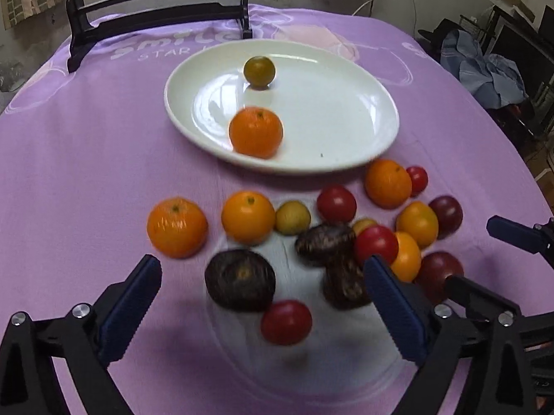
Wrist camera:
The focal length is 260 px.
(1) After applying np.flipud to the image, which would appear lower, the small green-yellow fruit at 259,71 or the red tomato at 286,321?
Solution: The small green-yellow fruit
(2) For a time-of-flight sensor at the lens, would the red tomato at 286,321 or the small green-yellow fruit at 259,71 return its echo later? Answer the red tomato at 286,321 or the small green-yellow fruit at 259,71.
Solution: The small green-yellow fruit
